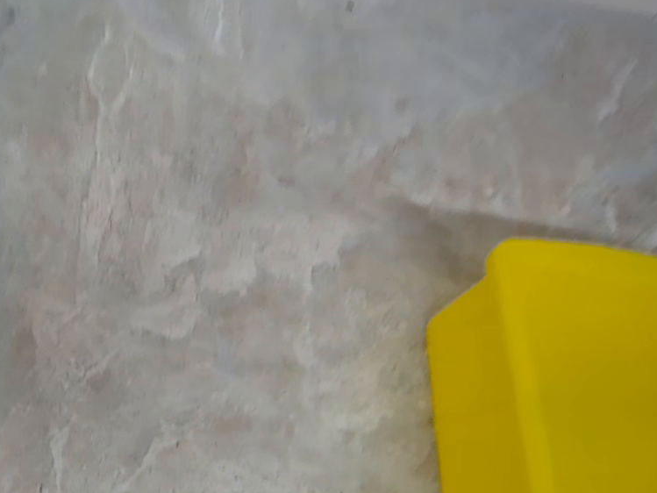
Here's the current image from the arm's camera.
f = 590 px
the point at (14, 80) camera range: 0.356 m
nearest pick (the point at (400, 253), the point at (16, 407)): The point at (16, 407)
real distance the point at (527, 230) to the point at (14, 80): 0.351 m
